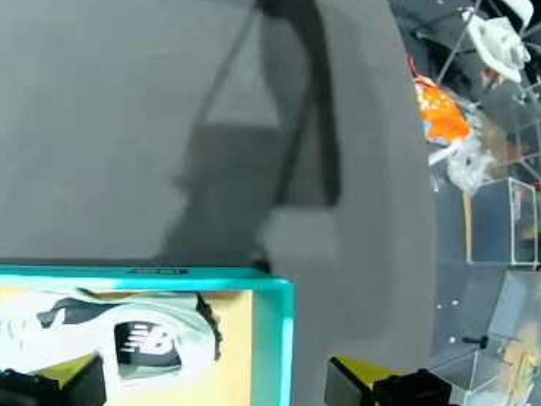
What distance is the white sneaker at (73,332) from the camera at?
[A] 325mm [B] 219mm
[B] 219mm
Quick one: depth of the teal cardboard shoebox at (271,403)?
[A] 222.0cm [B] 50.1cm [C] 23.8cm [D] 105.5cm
[C] 23.8cm
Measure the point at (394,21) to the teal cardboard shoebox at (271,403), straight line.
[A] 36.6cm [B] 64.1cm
[B] 64.1cm
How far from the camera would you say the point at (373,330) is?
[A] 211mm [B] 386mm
[B] 386mm
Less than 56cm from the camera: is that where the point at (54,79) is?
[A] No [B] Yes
[B] Yes
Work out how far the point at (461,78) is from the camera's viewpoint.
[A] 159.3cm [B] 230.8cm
[A] 159.3cm
